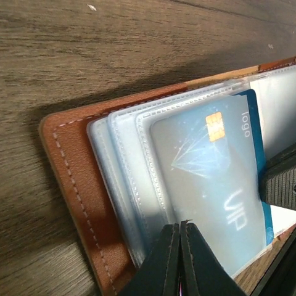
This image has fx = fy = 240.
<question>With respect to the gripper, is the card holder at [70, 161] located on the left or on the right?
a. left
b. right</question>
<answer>a.</answer>
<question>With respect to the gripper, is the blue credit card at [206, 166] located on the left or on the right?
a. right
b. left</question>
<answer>a.</answer>
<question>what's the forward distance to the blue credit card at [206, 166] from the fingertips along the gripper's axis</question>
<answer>1.8 cm</answer>
